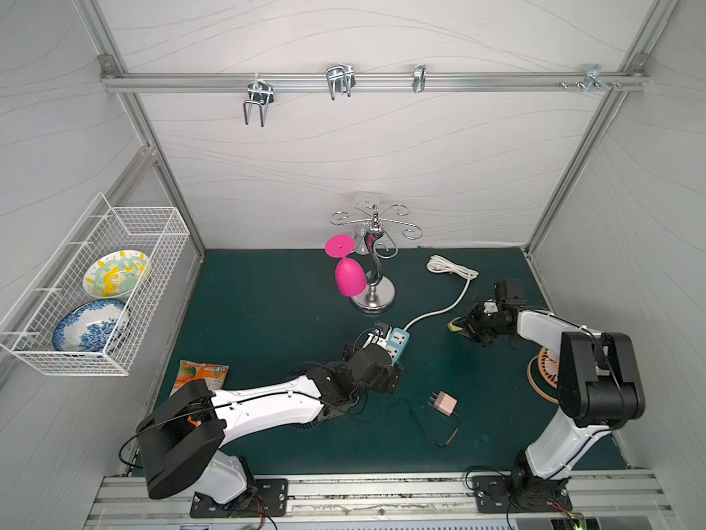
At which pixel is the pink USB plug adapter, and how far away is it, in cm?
(443, 401), 86.6 cm
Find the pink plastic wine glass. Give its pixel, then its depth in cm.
(350, 278), 93.3 cm
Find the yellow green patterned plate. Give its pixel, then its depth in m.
(115, 275), 0.717 m
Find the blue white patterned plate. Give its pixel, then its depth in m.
(88, 327), 0.635 m
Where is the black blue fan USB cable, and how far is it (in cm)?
(408, 401), 88.5 cm
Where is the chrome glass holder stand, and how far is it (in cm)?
(378, 295), 112.0 cm
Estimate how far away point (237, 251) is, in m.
1.22
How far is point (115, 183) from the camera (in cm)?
82.7
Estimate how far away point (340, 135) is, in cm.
95.5
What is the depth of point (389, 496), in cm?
76.4
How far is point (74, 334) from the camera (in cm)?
62.0
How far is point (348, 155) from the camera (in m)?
1.00
